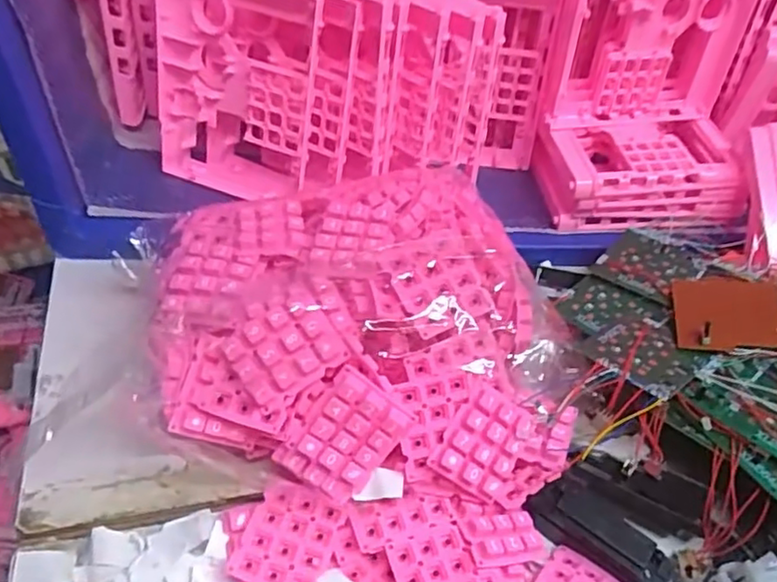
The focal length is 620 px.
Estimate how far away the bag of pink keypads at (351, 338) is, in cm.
39.6
